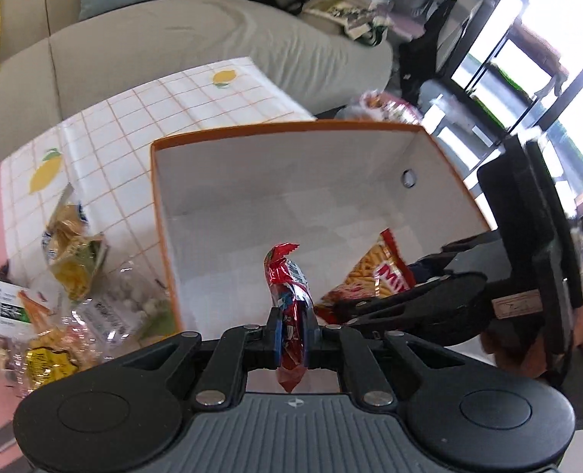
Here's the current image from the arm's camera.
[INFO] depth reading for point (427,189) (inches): 12.7
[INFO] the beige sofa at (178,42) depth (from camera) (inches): 18.8
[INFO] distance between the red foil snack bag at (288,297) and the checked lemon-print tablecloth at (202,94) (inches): 15.6
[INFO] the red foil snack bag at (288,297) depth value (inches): 5.7
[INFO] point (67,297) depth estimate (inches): 8.7
